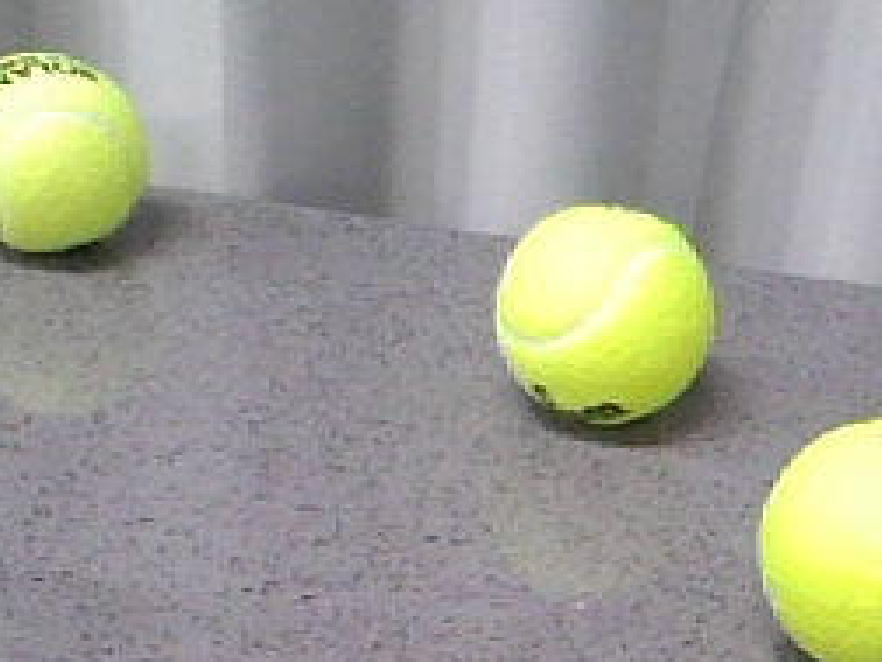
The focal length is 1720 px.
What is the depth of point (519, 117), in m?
0.64
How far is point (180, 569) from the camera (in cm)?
45.4
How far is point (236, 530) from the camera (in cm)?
47.2
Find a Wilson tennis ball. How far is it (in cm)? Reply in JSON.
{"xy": [603, 288], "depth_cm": 50.4}
